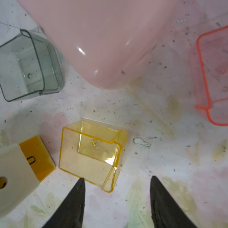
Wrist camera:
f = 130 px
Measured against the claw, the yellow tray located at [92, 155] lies left.
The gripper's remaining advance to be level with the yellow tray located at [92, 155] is 5.2 cm.
